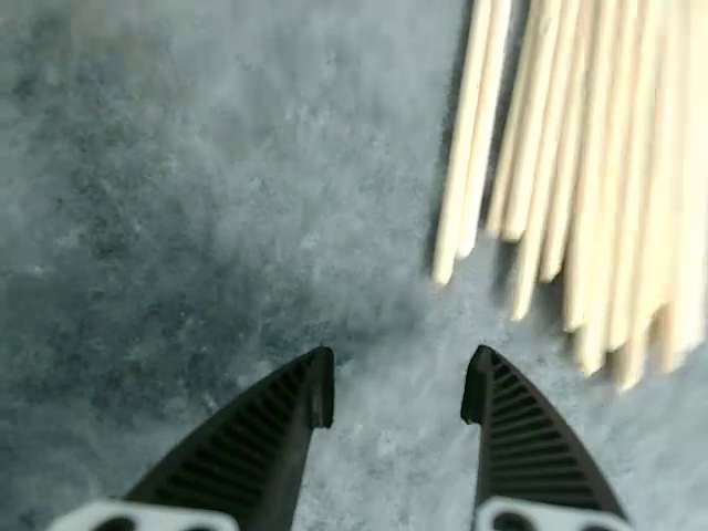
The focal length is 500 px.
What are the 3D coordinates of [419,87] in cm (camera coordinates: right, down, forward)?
(1.6, -5.5, 15.3)

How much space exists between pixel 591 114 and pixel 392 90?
5.9 cm

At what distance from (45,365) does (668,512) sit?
7.08 inches

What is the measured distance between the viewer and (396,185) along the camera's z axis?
0.15 m

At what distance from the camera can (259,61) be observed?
14.8 centimetres

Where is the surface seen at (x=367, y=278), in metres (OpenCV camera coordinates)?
(0.000, 0.004, 0.144)

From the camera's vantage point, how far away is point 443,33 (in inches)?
6.15

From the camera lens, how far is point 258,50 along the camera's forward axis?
149 millimetres

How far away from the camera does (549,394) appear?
5.79 inches

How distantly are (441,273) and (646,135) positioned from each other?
0.07m

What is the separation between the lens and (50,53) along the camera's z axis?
141mm

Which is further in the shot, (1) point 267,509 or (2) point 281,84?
(2) point 281,84

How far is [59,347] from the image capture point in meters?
0.13

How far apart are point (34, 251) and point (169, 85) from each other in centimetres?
5.9

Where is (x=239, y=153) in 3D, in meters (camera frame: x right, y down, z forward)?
(-0.037, -0.033, 0.144)

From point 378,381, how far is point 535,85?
98mm

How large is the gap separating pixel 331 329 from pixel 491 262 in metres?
0.05

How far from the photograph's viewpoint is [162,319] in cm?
13.6

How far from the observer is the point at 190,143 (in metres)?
0.14

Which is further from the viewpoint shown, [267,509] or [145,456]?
[145,456]
